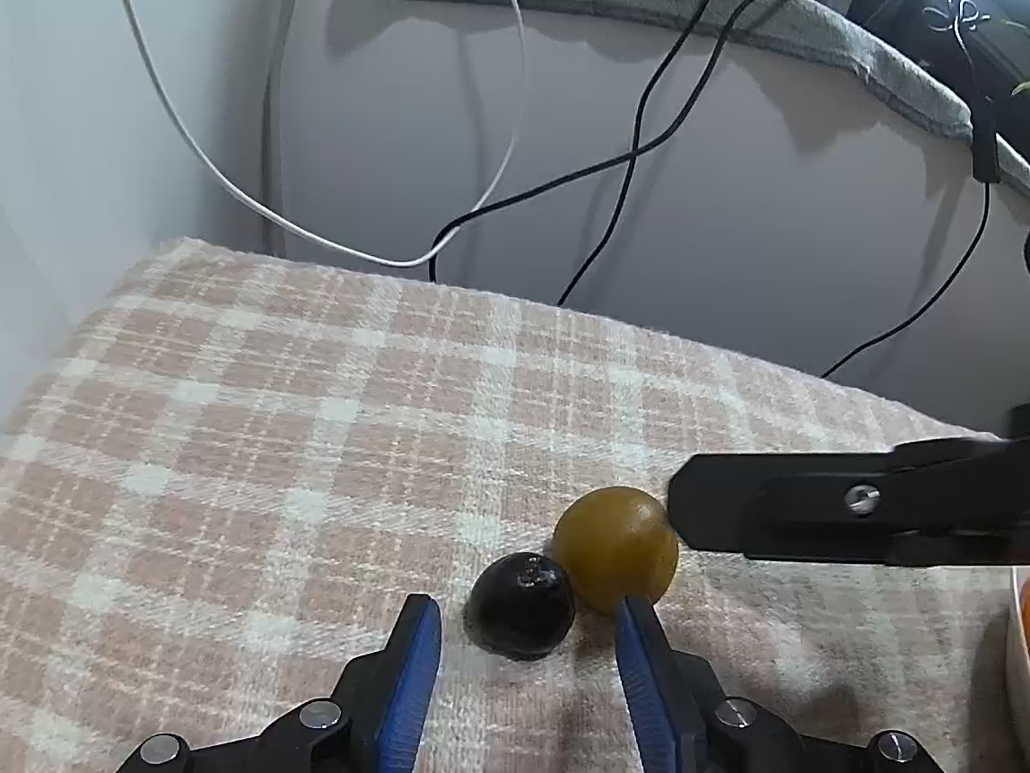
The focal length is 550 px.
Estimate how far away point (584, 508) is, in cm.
14.1
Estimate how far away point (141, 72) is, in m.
0.146
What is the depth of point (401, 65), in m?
0.275
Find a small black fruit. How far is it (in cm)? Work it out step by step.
Position in the image: (522, 606)
Endpoints: (474, 585), (571, 626)
Size in pixels = √((571 - 474)² + (626 - 585)²) = 105 px
Physical size ≈ 2.5 cm
Depth = focal length × physical size / size in pixels = 550 × 2.5 / 105 = 13.1 cm
